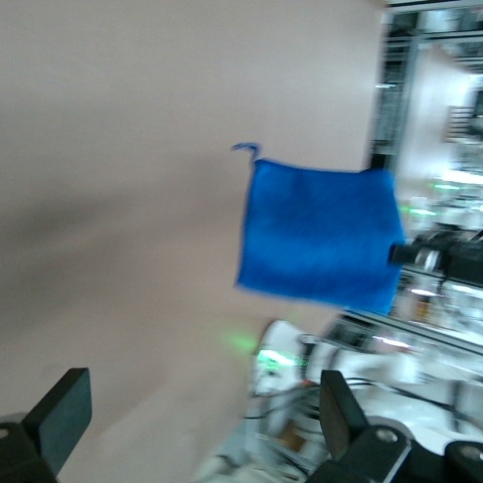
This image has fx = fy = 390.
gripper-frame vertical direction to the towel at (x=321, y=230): up
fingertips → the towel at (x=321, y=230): 10.1 inches
